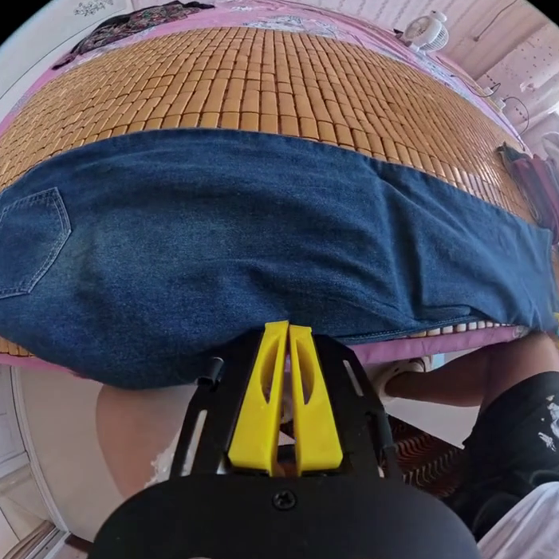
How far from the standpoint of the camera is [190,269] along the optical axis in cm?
15.8

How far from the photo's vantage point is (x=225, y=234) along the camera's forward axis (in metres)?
0.173

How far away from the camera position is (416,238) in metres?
0.194

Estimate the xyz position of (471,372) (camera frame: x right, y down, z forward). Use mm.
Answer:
(420, 181, 347)

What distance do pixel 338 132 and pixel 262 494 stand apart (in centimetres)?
33.0

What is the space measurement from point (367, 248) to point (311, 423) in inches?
6.05

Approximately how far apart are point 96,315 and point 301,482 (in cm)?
17.5

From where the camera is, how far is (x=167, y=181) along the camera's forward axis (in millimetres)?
176

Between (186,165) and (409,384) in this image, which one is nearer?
(186,165)

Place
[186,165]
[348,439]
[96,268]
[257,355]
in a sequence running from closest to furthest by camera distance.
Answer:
1. [348,439]
2. [257,355]
3. [96,268]
4. [186,165]

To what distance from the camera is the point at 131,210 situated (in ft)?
0.552

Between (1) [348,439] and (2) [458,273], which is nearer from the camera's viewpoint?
(1) [348,439]

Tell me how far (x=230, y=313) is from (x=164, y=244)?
0.252ft

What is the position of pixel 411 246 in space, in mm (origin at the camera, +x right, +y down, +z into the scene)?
(124, -36, 193)

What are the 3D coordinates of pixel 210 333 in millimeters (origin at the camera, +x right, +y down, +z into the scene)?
(-46, 35, 142)

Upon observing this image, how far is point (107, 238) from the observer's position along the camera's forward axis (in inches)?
6.11

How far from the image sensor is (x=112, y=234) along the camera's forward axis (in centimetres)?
15.8

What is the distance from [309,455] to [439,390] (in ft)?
1.902

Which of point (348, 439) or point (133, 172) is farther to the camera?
point (133, 172)

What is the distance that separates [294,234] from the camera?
0.584ft

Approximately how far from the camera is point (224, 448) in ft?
0.177

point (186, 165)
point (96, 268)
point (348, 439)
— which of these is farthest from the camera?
point (186, 165)

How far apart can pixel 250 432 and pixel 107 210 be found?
209 mm
